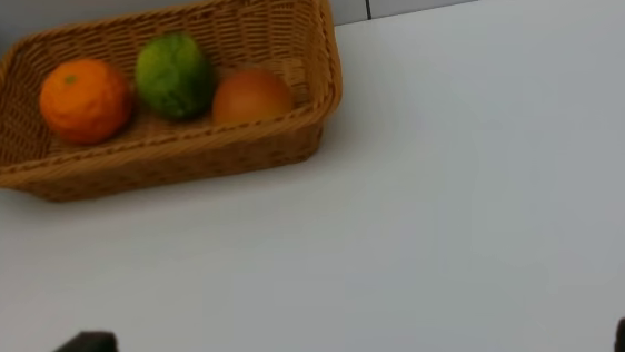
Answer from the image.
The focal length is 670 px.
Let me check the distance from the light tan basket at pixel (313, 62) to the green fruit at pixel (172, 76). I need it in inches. Around 4.8 in
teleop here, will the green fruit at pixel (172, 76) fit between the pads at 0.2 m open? Yes
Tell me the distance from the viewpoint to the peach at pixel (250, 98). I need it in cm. Around 52.9 cm
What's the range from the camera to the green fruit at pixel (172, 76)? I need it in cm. Around 55.2 cm
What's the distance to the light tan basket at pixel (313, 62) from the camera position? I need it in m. Around 0.593 m
